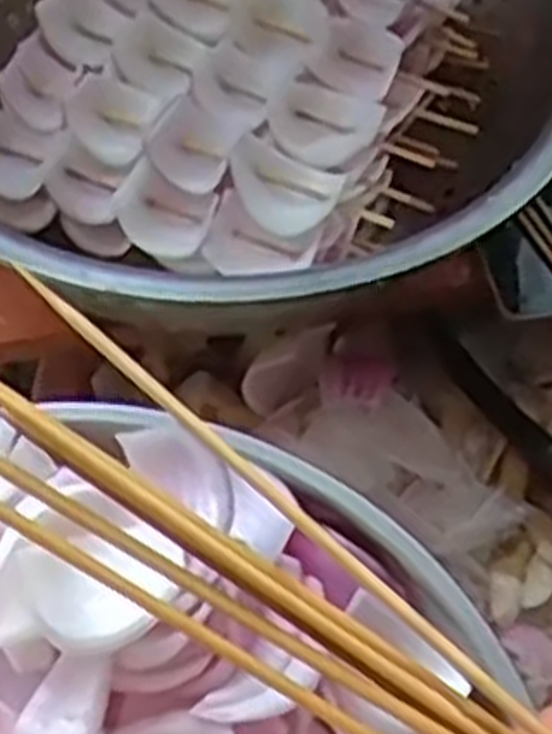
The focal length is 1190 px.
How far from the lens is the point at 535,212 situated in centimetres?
61.1

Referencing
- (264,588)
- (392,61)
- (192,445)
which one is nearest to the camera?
(264,588)

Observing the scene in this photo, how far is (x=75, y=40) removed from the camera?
60.4 centimetres

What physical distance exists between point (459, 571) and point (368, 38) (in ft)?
0.860

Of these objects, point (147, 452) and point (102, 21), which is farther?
point (102, 21)

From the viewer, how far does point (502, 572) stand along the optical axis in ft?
1.963

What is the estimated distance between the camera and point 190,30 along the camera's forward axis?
60.3cm

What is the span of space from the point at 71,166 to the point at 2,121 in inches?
1.69

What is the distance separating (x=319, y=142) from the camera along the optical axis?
572mm

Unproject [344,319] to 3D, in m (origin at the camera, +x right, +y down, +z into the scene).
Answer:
(0.036, -0.025, 0.621)

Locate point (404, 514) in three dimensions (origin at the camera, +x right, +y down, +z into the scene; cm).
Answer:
(6.2, 7.2, 57.8)

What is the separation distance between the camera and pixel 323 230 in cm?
55.8

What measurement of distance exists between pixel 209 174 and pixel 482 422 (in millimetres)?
187

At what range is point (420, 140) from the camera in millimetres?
602

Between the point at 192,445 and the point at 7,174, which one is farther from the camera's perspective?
the point at 7,174

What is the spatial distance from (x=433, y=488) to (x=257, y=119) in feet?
0.650

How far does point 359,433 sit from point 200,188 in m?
0.143

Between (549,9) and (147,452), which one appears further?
(549,9)

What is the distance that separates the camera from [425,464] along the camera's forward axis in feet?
1.925

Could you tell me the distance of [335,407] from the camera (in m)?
0.599

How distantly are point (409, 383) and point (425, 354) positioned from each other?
0.057ft

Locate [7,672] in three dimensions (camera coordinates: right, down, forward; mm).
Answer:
(-84, 96, 377)

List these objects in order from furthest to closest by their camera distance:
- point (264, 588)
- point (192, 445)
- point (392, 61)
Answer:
point (392, 61) > point (192, 445) > point (264, 588)
